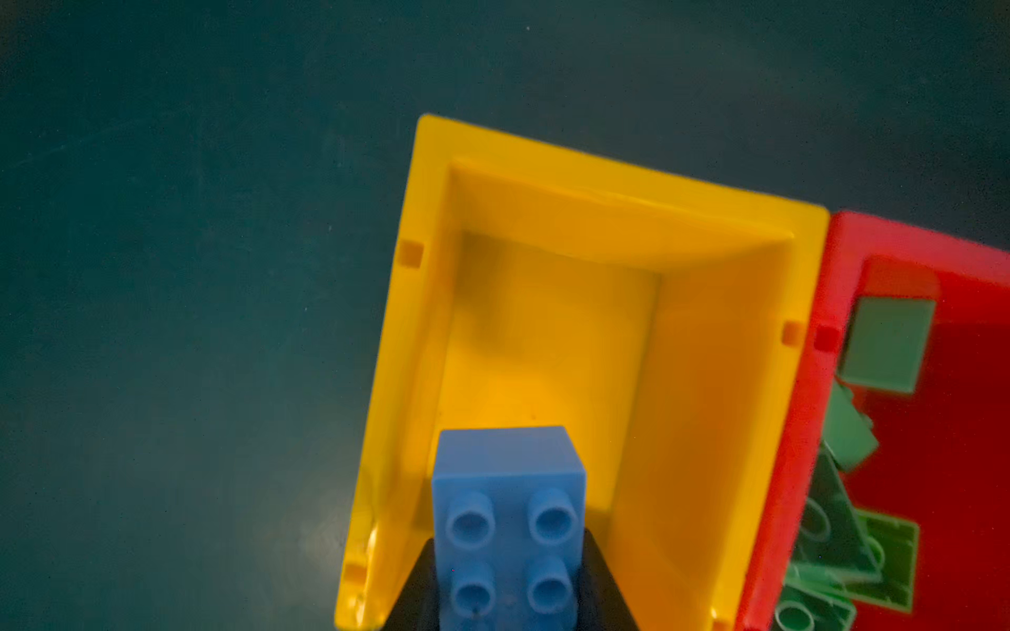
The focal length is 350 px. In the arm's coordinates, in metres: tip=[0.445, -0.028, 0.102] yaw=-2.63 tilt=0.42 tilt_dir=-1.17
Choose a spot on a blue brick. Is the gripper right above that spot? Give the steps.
Blue brick: at (510, 476)
Going straight down, the gripper lands at: (497, 536)
Offset right in the picture: about 0.002 m
Offset up in the picture: about 0.024 m
Picture right, in the arm's axes = (cos(yaw), sin(yaw)) = (cos(-2.63), sin(-2.63)) = (-0.872, -0.490)
Picture up, in the arm's axes = (-sin(yaw), cos(yaw)) = (0.490, -0.872)
Move = offset right * picture right + offset up * picture up = 0.002 * (-0.872, -0.490) + 0.024 * (0.490, -0.872) = (0.010, -0.022) m
New position = tip + move = (0.445, -0.028) + (0.010, -0.022) = (0.455, -0.050) m
Distance to move = sqrt(0.010^2 + (-0.022)^2) = 0.024 m
Lined up (within 0.02 m)? 0.024 >= 0.02, so no
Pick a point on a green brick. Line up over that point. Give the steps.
Green brick: at (889, 329)
Going straight down, the gripper lands at: (497, 536)
Offset right in the picture: about 0.152 m
Offset up in the picture: about 0.049 m
Picture right, in the arm's axes = (cos(yaw), sin(yaw)) = (cos(-2.63), sin(-2.63)) = (-0.872, -0.490)
Picture up, in the arm's axes = (-sin(yaw), cos(yaw)) = (0.490, -0.872)
Move = offset right * picture right + offset up * picture up = 0.152 * (-0.872, -0.490) + 0.049 * (0.490, -0.872) = (-0.109, -0.117) m
New position = tip + move = (0.445, -0.028) + (-0.109, -0.117) = (0.336, -0.145) m
Distance to move = sqrt((-0.109)^2 + (-0.117)^2) = 0.160 m
Lined up before moving (within 0.02 m)? 0.160 >= 0.02, so no
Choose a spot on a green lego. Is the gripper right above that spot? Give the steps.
Green lego: at (808, 610)
Going straight down, the gripper lands at: (497, 536)
Offset right in the picture: about 0.130 m
Offset up in the picture: about -0.060 m
Picture right, in the arm's axes = (cos(yaw), sin(yaw)) = (cos(-2.63), sin(-2.63)) = (-0.872, -0.490)
Picture up, in the arm's axes = (-sin(yaw), cos(yaw)) = (0.490, -0.872)
Move = offset right * picture right + offset up * picture up = 0.130 * (-0.872, -0.490) + (-0.060) * (0.490, -0.872) = (-0.143, -0.011) m
New position = tip + move = (0.445, -0.028) + (-0.143, -0.011) = (0.302, -0.039) m
Distance to move = sqrt((-0.143)^2 + (-0.011)^2) = 0.143 m
Lined up (within 0.02 m)? 0.143 >= 0.02, so no
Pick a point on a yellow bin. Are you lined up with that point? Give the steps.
Yellow bin: at (601, 292)
Going straight down, the gripper lands at: (497, 536)
Offset right in the picture: about 0.058 m
Offset up in the picture: about 0.065 m
Picture right, in the arm's axes = (cos(yaw), sin(yaw)) = (cos(-2.63), sin(-2.63)) = (-0.872, -0.490)
Picture up, in the arm's axes = (-sin(yaw), cos(yaw)) = (0.490, -0.872)
Move = offset right * picture right + offset up * picture up = 0.058 * (-0.872, -0.490) + 0.065 * (0.490, -0.872) = (-0.019, -0.085) m
New position = tip + move = (0.445, -0.028) + (-0.019, -0.085) = (0.426, -0.113) m
Distance to move = sqrt((-0.019)^2 + (-0.085)^2) = 0.087 m
Lined up (within 0.02 m)? 0.087 >= 0.02, so no
